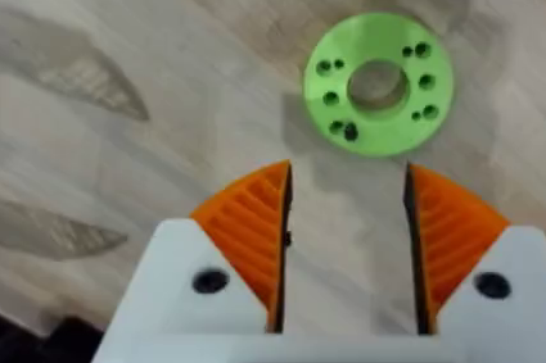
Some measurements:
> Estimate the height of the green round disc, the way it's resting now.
23 mm
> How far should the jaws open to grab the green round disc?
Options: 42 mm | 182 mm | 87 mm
87 mm
